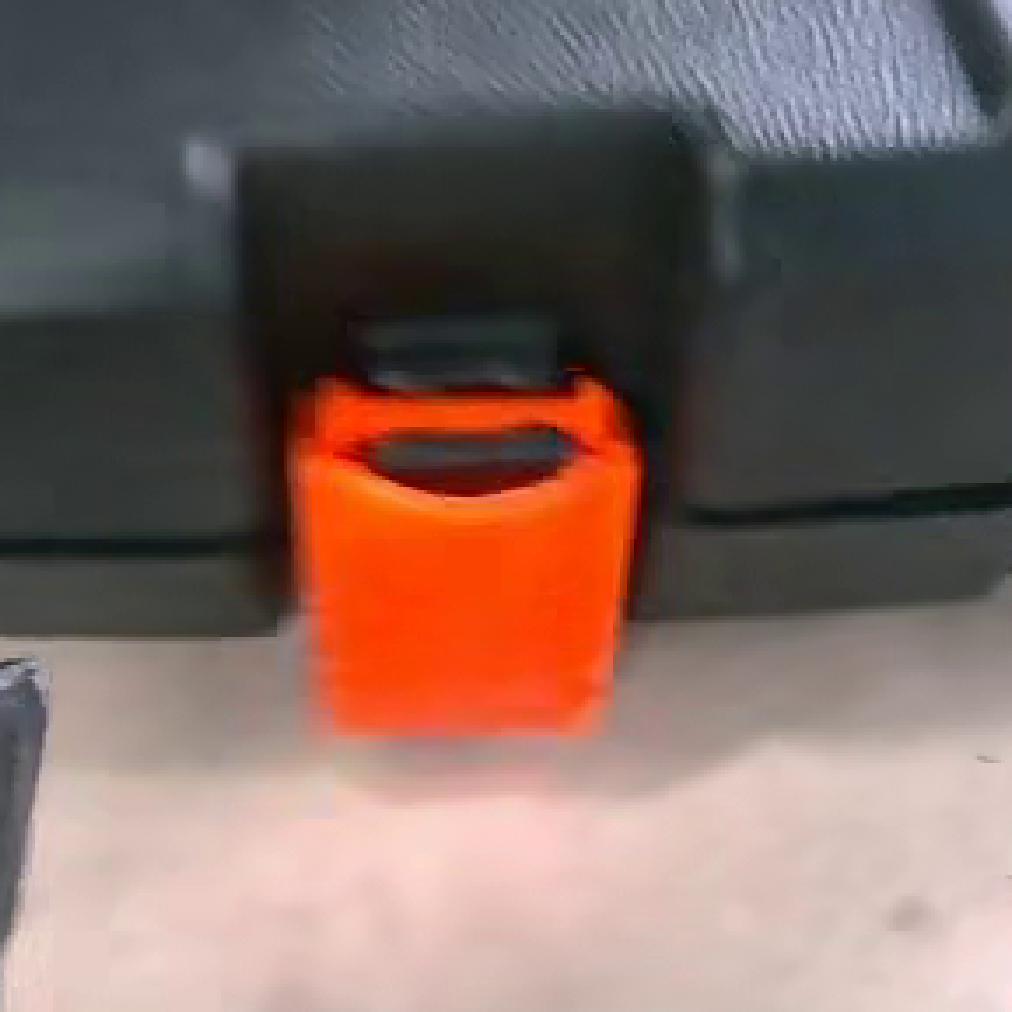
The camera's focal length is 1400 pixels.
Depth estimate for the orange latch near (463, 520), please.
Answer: I'd say 10.9 centimeters.
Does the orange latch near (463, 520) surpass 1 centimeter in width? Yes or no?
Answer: yes
